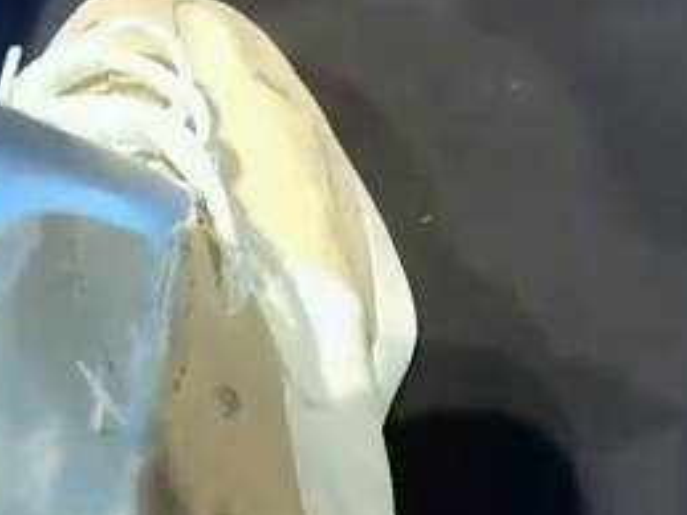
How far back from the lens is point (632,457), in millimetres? About 136mm
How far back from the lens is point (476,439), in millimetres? About 146mm
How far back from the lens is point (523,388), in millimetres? About 148mm
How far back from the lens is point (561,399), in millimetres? About 145mm
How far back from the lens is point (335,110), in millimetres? About 192mm
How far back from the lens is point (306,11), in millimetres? About 213mm
